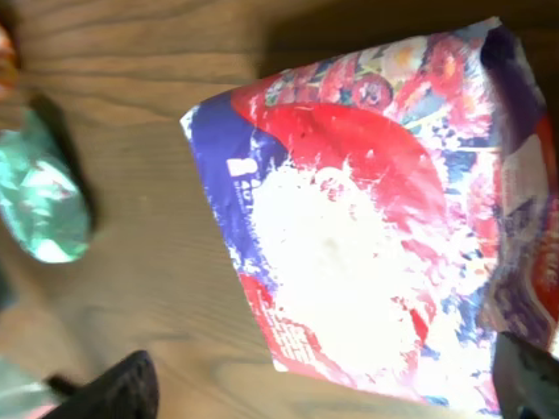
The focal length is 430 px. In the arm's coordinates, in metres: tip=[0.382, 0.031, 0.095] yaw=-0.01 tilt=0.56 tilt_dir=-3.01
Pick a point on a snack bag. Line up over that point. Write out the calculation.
Snack bag: at (394, 208)
Where the gripper would land: (399, 264)
Error right in the image ≈ -0.004 m
Error up in the image ≈ 0.019 m
Image right, in the arm's axes = (cos(yaw), sin(yaw)) = (cos(-0.01), sin(-0.01)) = (1.000, -0.010)
Image up, in the arm's axes = (-sin(yaw), cos(yaw)) = (0.010, 1.000)
Move = error right · image right + error up · image up = -0.004 · (1.000, -0.010) + 0.019 · (0.010, 1.000) = (-0.004, 0.019) m
Target = tip + move = (0.382, 0.031) + (-0.004, 0.019) = (0.378, 0.050) m
Length of the move = √((-0.004)² + 0.019²) = 0.019 m
Lined up before moving (within 0.02 m)? 0.019 < 0.02, so yes
